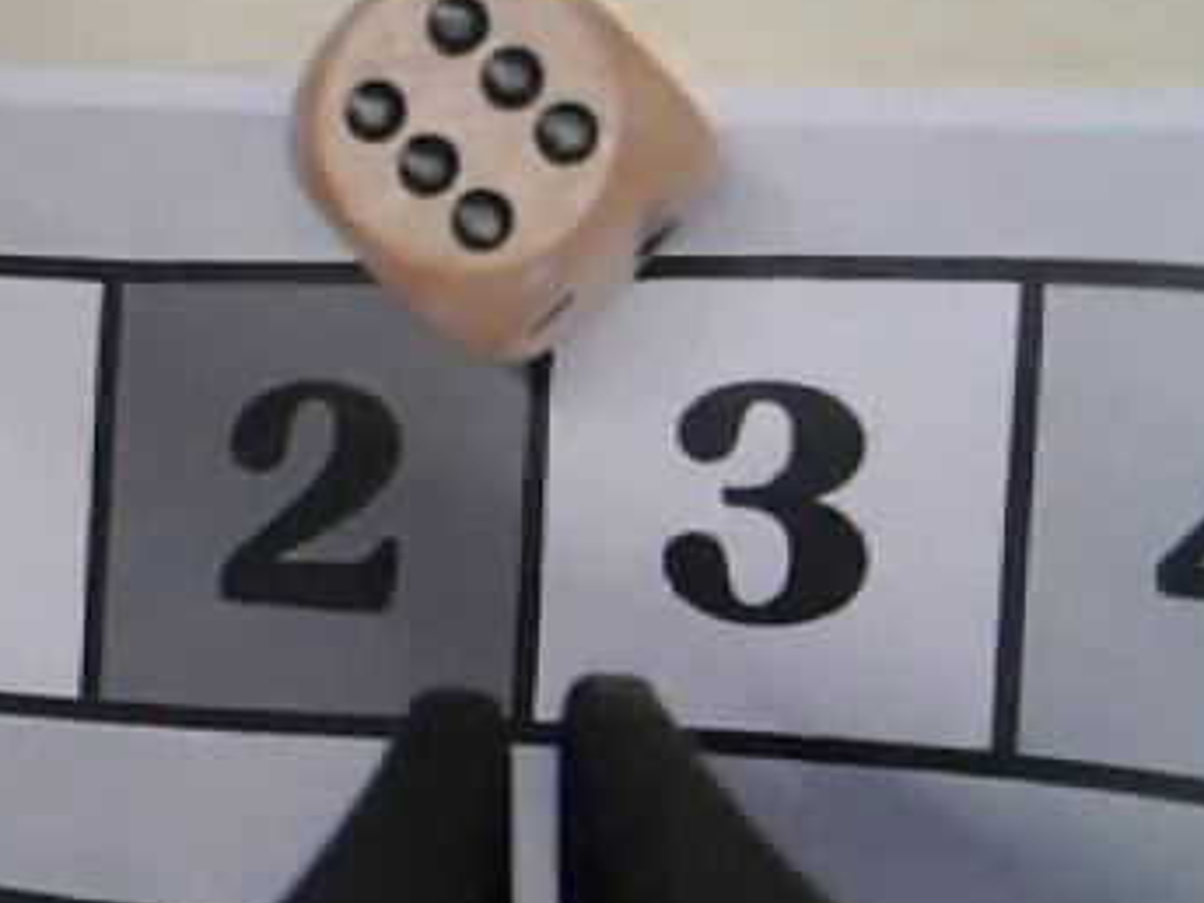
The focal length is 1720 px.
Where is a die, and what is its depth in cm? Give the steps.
Position in the image: (502, 148)
Opposite edges: (368, 265), (615, 17)
Span in pixels = sqrt((615 - 368)**2 + (265 - 17)**2) = 350 px
Physical span ~ 2.9 cm
Depth = focal length * physical span / span in pixels = 1720 * 2.9 / 350 = 14.3 cm
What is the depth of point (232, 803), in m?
0.177
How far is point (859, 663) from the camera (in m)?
0.163
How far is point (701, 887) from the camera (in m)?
0.087
